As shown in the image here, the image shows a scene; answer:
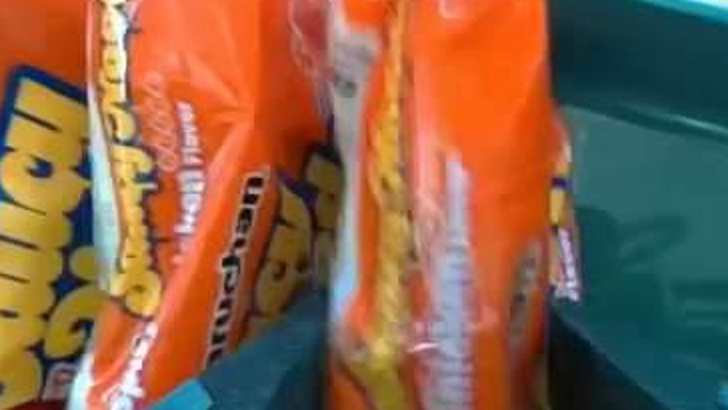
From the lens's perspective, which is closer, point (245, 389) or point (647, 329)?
point (245, 389)

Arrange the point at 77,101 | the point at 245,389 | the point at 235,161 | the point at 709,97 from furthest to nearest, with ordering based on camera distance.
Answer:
the point at 709,97 → the point at 77,101 → the point at 235,161 → the point at 245,389

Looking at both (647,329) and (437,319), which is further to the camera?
(647,329)

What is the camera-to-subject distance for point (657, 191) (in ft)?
0.571

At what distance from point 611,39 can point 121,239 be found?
0.123 m

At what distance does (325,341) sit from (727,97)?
0.129 meters

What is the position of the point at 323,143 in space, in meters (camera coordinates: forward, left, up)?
(0.114, 0.007, 0.011)

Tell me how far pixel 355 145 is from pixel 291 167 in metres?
0.020

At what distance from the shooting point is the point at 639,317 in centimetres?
17.4

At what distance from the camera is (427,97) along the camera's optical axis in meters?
0.081

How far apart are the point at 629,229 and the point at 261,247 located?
0.376 feet

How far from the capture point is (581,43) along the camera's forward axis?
0.165 meters

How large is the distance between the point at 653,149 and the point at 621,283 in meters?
0.038

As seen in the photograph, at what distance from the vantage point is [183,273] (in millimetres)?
94

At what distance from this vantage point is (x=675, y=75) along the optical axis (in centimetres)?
16.2

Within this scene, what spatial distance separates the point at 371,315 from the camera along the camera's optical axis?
0.085 metres

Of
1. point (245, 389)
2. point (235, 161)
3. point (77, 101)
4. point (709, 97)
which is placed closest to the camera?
point (245, 389)

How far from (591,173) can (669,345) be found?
5.1cm

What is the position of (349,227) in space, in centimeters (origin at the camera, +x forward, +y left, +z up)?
(8.9, 0.2, -0.3)

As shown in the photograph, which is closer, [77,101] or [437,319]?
[437,319]

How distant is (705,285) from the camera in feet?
0.556

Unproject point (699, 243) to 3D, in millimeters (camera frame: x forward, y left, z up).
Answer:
(171, -89, -10)

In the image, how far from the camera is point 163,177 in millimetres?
97
